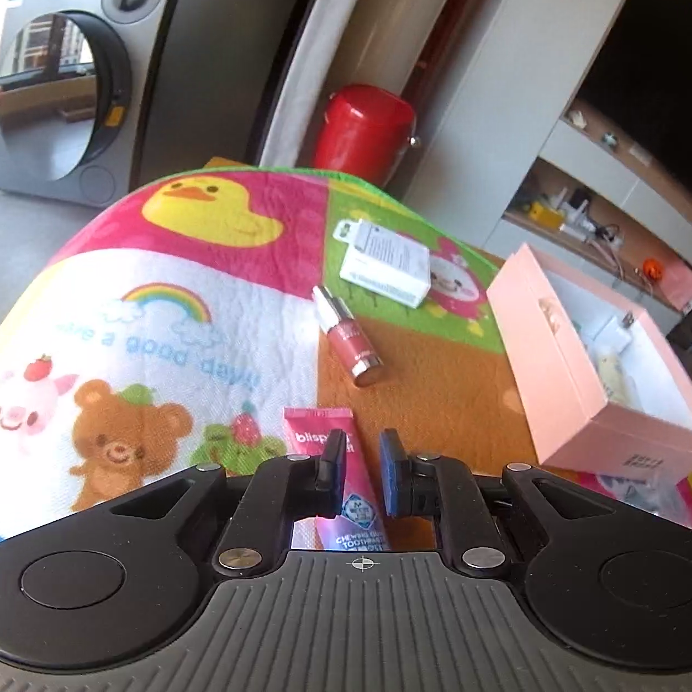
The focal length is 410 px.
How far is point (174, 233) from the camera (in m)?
0.270
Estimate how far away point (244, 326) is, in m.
0.238
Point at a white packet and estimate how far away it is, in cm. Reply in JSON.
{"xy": [388, 262], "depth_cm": 31.2}
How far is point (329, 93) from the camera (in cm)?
104.7
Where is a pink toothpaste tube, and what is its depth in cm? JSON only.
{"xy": [362, 486], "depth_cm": 18.0}
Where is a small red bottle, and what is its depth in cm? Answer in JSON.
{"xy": [352, 336], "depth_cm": 24.2}
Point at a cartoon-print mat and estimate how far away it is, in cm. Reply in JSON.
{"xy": [151, 328], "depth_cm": 20.3}
